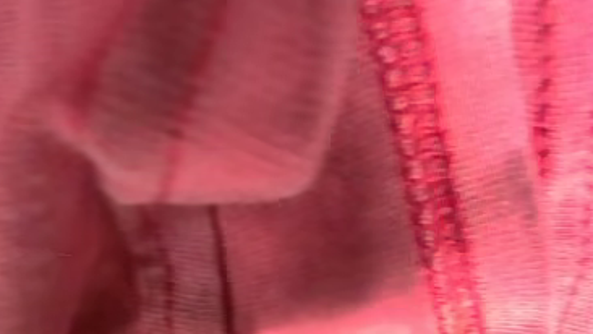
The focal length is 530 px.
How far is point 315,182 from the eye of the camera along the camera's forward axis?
2.97 inches

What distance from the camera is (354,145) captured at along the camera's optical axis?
0.073 meters

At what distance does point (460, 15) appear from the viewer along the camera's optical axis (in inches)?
2.60

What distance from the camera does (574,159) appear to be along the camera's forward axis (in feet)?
0.233

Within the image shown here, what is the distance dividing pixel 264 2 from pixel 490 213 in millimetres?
40

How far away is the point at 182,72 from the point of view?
69mm

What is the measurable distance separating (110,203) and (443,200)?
49 mm

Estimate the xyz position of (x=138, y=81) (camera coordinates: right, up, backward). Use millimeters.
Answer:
(-21, 12, -70)

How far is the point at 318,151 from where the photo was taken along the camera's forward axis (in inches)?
2.89

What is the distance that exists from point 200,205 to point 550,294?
2.01 inches

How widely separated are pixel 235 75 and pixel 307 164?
0.016 m

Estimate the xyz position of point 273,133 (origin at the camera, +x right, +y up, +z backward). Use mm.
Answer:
(-3, 4, -71)

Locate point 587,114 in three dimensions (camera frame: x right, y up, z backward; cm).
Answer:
(3.4, 0.6, -6.9)

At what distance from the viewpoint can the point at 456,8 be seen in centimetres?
6.6

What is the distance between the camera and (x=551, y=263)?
76 mm

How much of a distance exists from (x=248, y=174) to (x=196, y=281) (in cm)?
2.1

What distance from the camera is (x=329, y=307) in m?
0.081
